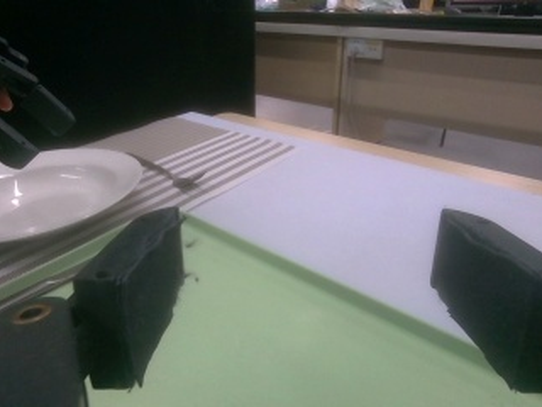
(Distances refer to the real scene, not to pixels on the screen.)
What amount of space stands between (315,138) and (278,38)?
4.479ft

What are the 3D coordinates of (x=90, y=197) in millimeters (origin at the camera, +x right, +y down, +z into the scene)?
(-205, -7, 420)

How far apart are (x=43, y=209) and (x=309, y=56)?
1.593 m

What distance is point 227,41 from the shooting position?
86.0cm

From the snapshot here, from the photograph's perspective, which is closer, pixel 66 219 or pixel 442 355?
pixel 442 355

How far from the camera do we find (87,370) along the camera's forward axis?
0.067m

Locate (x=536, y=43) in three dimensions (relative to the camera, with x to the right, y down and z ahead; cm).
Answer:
(89.2, -53.9, 122.0)

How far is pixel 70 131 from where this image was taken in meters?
0.619

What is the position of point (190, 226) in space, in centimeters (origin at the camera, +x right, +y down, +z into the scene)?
(-8.1, 2.3, 37.2)

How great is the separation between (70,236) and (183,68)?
0.517m

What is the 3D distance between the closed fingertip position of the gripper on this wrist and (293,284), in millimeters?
195

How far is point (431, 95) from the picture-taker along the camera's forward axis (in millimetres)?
1529

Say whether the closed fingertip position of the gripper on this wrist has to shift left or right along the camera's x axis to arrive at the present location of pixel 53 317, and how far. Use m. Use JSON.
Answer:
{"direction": "left", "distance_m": 0.045}

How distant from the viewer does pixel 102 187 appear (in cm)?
42.9

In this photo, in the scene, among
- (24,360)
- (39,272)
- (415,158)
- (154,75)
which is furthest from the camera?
(154,75)

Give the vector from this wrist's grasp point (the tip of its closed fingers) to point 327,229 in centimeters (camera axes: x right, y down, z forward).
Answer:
(4.8, 2.0, 25.9)

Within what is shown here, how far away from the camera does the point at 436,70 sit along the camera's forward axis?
1.473 meters

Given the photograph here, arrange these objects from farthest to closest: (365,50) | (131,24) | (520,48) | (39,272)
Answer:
(365,50)
(520,48)
(131,24)
(39,272)

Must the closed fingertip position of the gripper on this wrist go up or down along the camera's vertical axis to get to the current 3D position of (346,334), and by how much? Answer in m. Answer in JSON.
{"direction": "down", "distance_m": 0.084}

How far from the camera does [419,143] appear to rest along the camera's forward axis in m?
1.944

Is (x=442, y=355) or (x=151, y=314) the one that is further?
(x=442, y=355)

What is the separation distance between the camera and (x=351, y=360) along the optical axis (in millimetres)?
235

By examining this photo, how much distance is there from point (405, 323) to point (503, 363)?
0.194 m

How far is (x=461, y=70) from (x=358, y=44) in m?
0.437

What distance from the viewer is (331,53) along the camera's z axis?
1693 mm

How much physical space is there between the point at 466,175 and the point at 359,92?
129.2 cm

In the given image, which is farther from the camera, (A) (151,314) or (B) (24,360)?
(A) (151,314)
